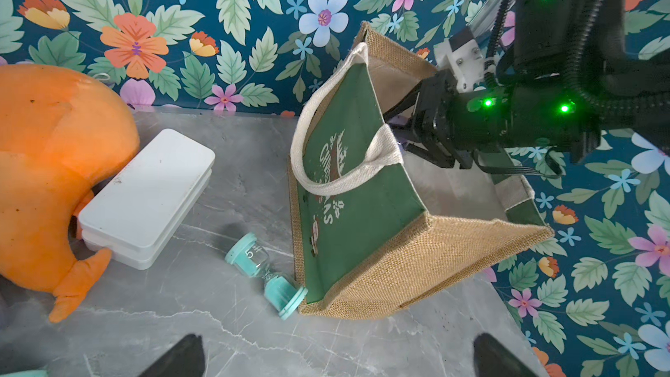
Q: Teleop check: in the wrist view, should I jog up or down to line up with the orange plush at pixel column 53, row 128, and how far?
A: Should be 0.024 m up.
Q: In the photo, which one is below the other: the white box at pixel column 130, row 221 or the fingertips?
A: In the photo, the fingertips are below the white box at pixel column 130, row 221.
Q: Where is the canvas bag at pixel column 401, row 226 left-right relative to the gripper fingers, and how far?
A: Approximately 0.047 m to the right.
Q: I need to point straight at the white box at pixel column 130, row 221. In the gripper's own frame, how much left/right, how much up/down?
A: Shift 0.204 m to the left and 0.056 m down.
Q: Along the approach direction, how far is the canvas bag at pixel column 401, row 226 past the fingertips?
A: Roughly 0.124 m ahead of the tips.
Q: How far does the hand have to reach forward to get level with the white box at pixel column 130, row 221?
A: Looks like 0.162 m.
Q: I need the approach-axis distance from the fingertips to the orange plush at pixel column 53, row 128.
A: 0.179 m or so.
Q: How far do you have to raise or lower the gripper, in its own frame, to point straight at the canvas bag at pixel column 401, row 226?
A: Shift 0.037 m down.
